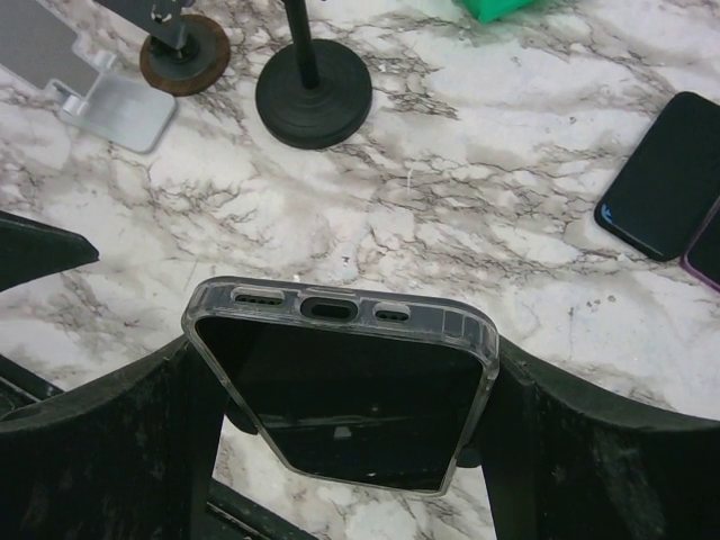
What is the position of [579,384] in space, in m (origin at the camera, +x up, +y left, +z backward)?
(-0.022, -0.044, -0.088)

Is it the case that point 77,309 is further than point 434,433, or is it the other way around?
point 77,309

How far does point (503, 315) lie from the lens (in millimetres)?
367

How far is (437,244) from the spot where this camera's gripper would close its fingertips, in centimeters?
25.0

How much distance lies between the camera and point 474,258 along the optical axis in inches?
14.95

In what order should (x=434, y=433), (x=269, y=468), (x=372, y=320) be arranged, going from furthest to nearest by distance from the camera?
(x=269, y=468)
(x=434, y=433)
(x=372, y=320)

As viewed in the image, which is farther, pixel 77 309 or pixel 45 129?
pixel 45 129

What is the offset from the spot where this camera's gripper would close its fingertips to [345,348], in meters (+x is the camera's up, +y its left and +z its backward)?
(0.003, -0.002, 0.051)

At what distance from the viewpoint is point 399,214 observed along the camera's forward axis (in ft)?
1.291

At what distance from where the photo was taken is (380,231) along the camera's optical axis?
391mm

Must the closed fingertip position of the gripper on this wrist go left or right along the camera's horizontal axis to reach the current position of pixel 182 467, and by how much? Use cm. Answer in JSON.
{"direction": "left", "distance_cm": 3.7}

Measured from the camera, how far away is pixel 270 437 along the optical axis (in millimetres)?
161

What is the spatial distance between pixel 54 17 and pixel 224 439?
1.245 ft

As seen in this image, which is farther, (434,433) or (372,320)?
(434,433)

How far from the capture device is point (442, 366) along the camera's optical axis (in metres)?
0.098

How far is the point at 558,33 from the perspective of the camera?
16.66 inches

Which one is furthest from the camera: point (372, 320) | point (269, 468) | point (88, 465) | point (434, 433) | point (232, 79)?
point (232, 79)

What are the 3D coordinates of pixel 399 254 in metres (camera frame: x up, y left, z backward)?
(0.016, -0.032, -0.385)

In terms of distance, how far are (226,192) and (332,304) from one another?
35.0 centimetres

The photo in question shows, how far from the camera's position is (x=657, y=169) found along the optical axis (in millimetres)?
375

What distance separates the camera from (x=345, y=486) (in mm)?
346

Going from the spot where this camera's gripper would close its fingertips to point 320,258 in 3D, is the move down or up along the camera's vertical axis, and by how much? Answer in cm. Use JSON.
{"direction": "up", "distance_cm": 3.3}

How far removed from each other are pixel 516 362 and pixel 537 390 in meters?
0.016

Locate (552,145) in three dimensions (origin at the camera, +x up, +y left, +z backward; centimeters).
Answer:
(11.6, -17.2, -39.7)

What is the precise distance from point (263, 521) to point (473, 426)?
29.2cm

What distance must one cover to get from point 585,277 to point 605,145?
0.125 meters

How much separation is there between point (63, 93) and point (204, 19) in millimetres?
158
